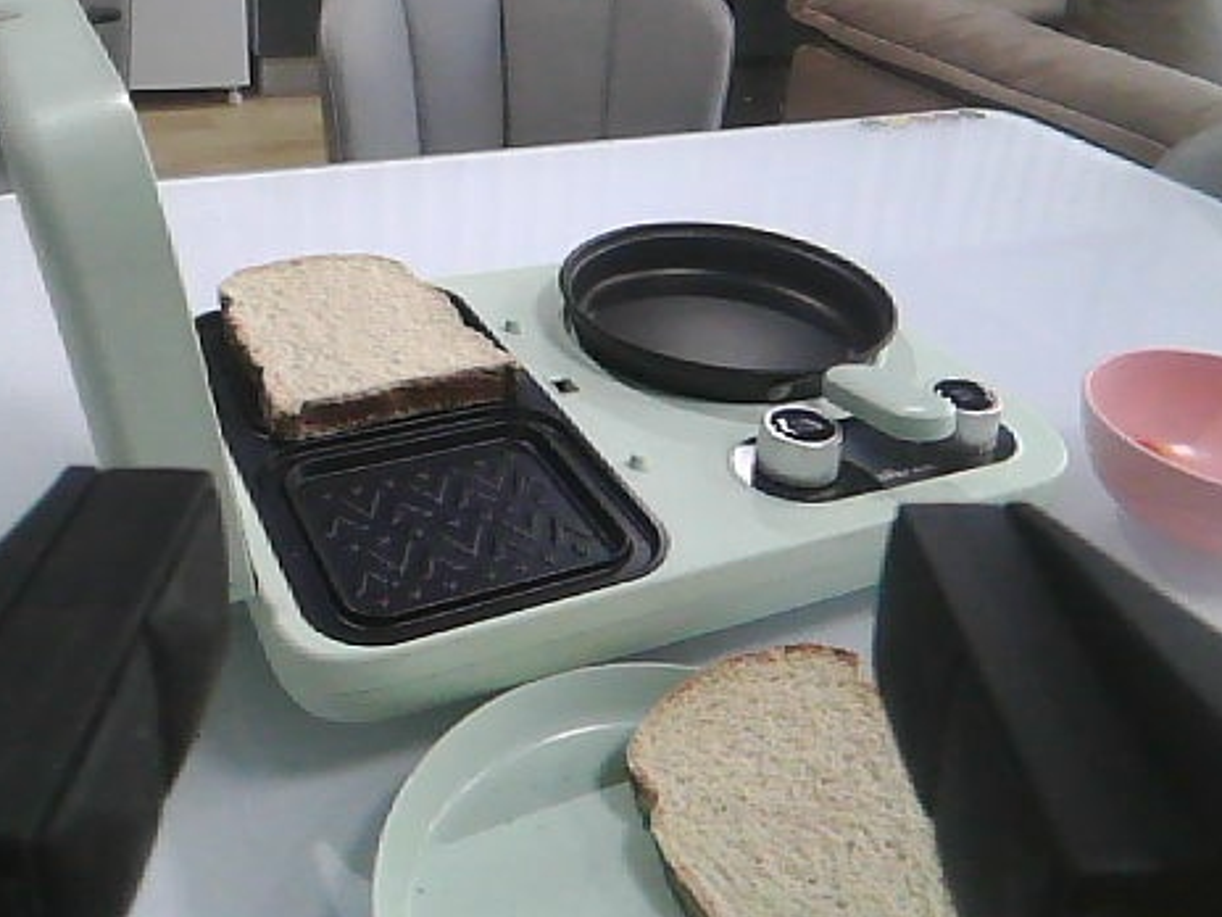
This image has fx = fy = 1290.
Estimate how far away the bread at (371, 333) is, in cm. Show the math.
True size: about 10.0 cm
Endpoints: (243, 360), (459, 316)
Size in pixels = sqrt((459 - 243)^2 + (360 - 316)^2) = 220 px
Distance from the camera = focal length * true size / size in pixels = 1290 * 10.0 / 220 = 58.6 cm
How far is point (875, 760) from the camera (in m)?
0.424
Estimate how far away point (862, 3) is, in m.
1.950
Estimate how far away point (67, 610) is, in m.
0.089
